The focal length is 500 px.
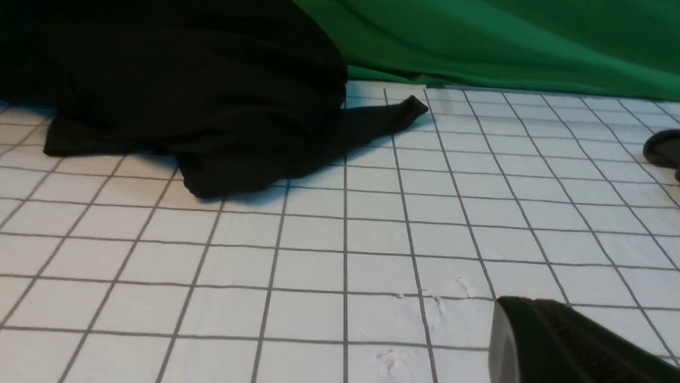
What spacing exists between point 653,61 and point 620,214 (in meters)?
0.312

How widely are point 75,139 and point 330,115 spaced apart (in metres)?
0.222

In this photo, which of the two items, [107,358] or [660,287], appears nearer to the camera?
[107,358]

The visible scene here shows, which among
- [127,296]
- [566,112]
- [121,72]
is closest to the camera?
[127,296]

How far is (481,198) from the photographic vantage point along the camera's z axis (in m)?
0.415

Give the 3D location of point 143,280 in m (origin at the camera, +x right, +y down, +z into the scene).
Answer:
(-0.122, 0.056, 0.312)

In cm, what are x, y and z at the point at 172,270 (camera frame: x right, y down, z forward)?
(-10.7, 5.1, 32.1)

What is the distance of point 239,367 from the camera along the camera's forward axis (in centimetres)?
26.2

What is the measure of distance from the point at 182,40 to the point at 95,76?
7.3 centimetres

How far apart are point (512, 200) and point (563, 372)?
1.142 ft

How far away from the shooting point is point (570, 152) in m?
0.493

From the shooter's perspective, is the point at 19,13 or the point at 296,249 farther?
the point at 19,13

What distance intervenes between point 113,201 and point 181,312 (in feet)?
0.434

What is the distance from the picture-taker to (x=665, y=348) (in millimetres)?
292

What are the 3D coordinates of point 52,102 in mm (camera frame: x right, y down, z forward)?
(-245, -75, 430)

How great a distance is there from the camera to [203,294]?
30.5cm

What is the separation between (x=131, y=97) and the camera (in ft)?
1.286

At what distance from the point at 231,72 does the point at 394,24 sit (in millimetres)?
265

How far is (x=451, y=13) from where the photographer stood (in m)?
0.577

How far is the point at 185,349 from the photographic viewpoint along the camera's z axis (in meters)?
0.271

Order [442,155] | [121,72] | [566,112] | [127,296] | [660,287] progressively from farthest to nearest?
[566,112], [442,155], [121,72], [660,287], [127,296]

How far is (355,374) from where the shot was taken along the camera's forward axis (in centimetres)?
26.3

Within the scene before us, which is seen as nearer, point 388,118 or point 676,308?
point 676,308
